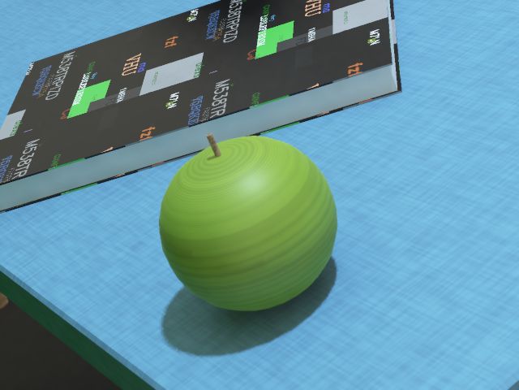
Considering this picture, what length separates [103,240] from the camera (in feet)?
2.07

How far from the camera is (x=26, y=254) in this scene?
0.65 metres

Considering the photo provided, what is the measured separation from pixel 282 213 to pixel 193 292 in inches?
2.15

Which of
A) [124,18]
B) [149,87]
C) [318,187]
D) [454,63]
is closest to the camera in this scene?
[318,187]

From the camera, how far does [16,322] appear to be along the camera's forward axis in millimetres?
2088

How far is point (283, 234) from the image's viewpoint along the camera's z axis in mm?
490

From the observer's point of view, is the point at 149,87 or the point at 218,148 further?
the point at 149,87

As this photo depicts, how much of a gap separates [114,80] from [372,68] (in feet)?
0.59

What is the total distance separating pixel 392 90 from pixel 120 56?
20.6cm

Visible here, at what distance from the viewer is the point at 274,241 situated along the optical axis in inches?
19.26

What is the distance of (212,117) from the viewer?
66.1 cm

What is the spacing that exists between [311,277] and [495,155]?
4.43 inches

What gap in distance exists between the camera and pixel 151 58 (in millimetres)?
760

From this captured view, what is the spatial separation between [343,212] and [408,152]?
49 mm

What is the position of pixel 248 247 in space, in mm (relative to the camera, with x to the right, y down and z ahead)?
(-4, 20, 488)

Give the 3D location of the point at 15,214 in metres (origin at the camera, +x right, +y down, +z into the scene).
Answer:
(-0.133, 0.010, 0.691)

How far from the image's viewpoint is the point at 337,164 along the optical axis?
0.61 m

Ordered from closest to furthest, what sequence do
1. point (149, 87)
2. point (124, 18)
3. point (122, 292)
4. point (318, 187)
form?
1. point (318, 187)
2. point (122, 292)
3. point (149, 87)
4. point (124, 18)

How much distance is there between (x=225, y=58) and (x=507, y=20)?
159mm

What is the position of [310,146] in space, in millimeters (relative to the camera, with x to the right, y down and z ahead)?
(25, -24, 633)

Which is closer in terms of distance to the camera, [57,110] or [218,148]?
[218,148]

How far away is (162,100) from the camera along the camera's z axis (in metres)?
0.70

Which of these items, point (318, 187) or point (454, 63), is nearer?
point (318, 187)
